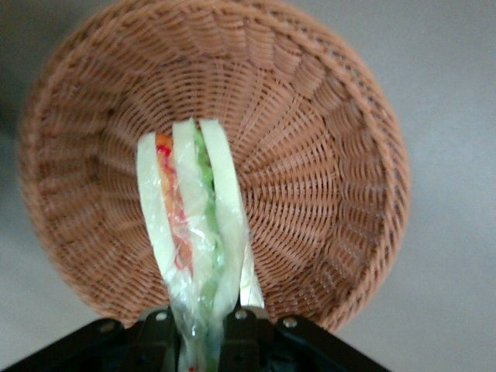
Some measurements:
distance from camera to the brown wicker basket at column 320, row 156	239 millimetres.
